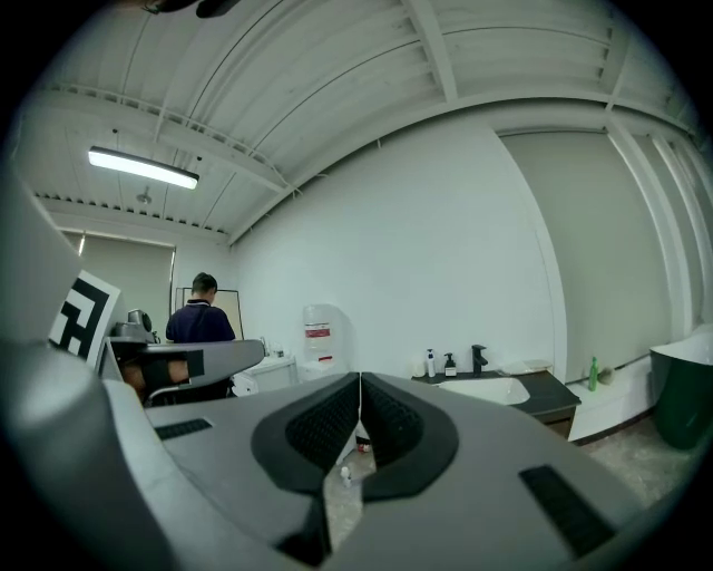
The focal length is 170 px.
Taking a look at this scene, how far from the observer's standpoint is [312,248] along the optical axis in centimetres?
165.5

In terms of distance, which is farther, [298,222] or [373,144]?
[298,222]

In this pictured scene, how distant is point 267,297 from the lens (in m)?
2.022

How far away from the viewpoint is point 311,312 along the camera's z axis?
1.248 meters

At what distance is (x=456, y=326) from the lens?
93.9cm

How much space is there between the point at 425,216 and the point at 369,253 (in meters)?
0.499

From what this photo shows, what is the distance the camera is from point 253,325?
219.2 centimetres

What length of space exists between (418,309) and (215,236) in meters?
3.536

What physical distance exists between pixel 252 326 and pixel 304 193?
6.516ft

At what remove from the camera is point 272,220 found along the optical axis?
7.120 feet

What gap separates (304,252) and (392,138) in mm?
1446

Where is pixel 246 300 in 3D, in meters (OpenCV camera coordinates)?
(-1.784, 0.239, 2.363)

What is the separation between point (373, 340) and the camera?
1214 millimetres

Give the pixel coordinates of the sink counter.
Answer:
(507, 390)

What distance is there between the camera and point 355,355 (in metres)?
1.279

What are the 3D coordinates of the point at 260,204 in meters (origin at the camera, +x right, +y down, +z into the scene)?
(-1.464, -1.189, 2.125)

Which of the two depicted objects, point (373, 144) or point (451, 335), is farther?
point (373, 144)

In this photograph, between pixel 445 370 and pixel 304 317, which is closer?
pixel 445 370
